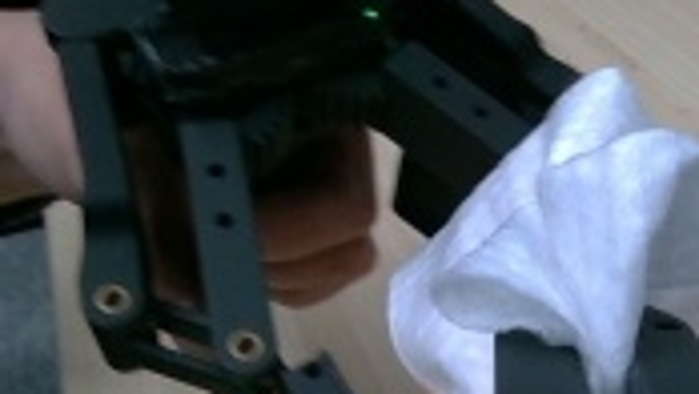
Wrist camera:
- Let me know the depth of the wipe located at (612, 227).
[A] 8.9 centimetres
[B] 2.3 centimetres
[C] 4.6 centimetres
- [A]
- Is the spot at pixel (70, 178) at less than 30 centimetres from the camera?
[A] No
[B] Yes
- [B]
- Okay, the spot at pixel (50, 327) versus the spot at pixel (239, 251): which one's closer to the camera?
[A] the spot at pixel (50, 327)
[B] the spot at pixel (239, 251)
- [B]
- Is the spot at pixel (311, 383) more than 6 centimetres from where the picture was taken?
[A] No
[B] Yes
- [B]
- Give me the direct distance from the spot at pixel (311, 383) to the wipe located at (612, 227).
[A] 6.9 centimetres
[B] 3.7 centimetres
[C] 1.9 centimetres
- [A]
